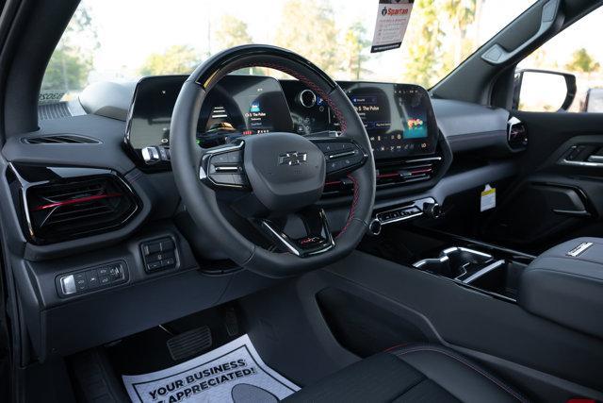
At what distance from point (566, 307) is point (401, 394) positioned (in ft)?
1.54

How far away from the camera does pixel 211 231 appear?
40.8 inches

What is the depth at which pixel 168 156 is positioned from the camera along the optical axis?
4.47 ft

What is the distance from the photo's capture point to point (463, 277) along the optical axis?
1639 millimetres

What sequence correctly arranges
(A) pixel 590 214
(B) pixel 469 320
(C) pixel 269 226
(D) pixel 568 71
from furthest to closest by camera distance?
(D) pixel 568 71
(A) pixel 590 214
(B) pixel 469 320
(C) pixel 269 226

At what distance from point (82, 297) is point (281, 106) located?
0.87 meters

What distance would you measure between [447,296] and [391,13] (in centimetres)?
121

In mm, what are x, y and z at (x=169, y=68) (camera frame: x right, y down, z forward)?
(-444, -445, 1613)

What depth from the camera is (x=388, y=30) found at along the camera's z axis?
2.06 metres

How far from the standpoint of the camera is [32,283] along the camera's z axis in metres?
1.19

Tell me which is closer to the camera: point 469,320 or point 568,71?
point 469,320

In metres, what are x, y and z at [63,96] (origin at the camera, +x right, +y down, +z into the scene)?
(-0.79, -0.35, 1.60)

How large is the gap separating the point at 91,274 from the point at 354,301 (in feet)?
2.80

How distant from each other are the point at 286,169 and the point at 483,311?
0.70 m

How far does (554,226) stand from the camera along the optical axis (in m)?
2.50

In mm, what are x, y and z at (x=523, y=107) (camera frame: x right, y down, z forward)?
(1311, -557, 2844)

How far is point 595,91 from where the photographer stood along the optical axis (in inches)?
105

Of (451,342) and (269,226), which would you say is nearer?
(269,226)

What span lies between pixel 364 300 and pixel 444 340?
12.4 inches

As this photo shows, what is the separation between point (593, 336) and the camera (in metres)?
1.14

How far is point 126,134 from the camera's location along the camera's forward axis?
1.38 metres

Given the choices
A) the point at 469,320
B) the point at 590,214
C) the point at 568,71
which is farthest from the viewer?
the point at 568,71

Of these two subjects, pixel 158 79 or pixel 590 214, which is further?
pixel 590 214
